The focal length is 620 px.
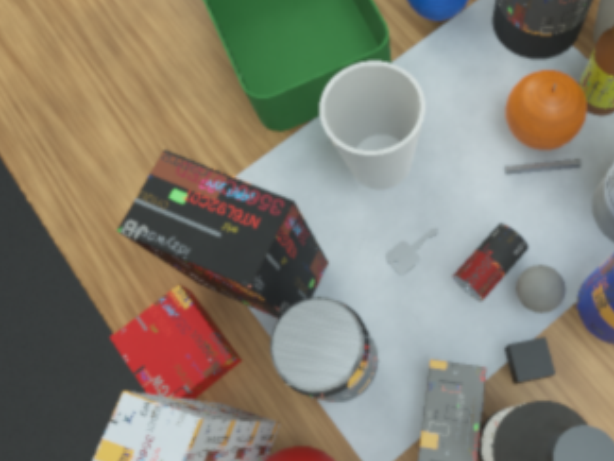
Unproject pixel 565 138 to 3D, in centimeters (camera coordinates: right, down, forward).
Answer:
(22.2, -7.9, 50.2)

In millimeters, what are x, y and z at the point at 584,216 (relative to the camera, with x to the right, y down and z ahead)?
(246, -13, 518)

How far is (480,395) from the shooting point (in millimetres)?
455

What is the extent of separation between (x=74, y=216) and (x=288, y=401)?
26.8 centimetres

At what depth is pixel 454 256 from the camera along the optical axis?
529 millimetres

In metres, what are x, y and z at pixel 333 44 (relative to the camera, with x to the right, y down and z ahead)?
(0.028, -0.186, 0.614)

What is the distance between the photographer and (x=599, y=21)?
0.540 m

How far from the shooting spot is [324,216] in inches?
22.15

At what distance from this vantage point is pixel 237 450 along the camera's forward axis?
0.419 m

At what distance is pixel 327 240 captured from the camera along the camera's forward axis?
0.555 meters

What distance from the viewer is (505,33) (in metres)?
0.566

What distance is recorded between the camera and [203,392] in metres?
0.534

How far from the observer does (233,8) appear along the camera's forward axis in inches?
25.50
